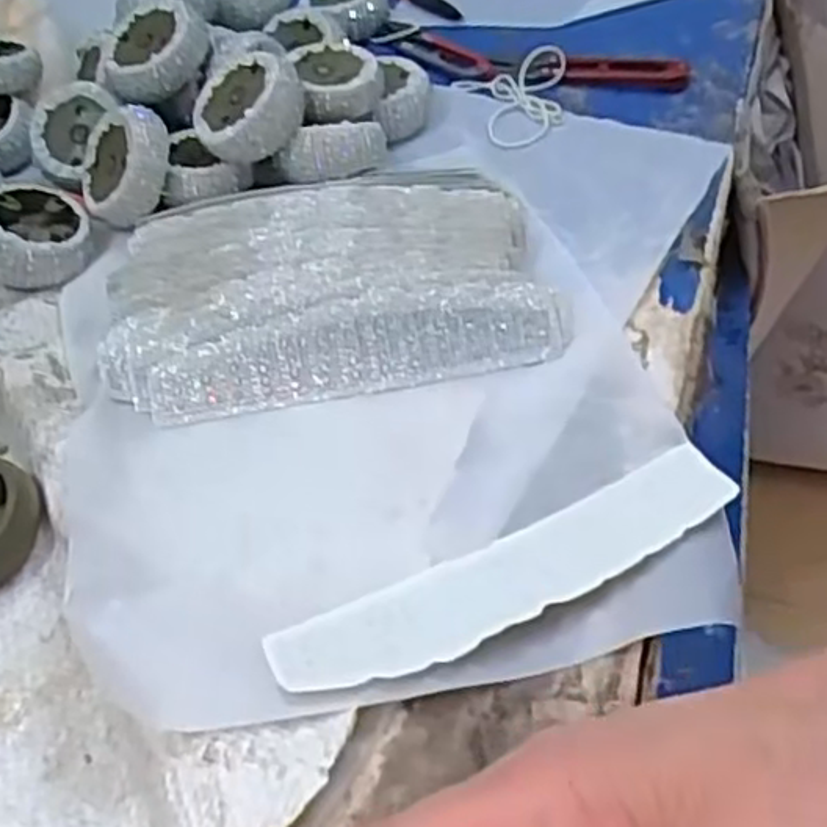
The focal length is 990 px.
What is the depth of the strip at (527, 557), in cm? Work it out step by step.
Endpoints: (282, 687), (728, 477)
Physical size: about 15.7 cm
Size in pixels = sqrt((728 - 282)^2 + (687 - 477)^2) = 493 px
Depth = focal length * physical size / size in pixels = 990 * 15.7 / 493 = 31.5 cm
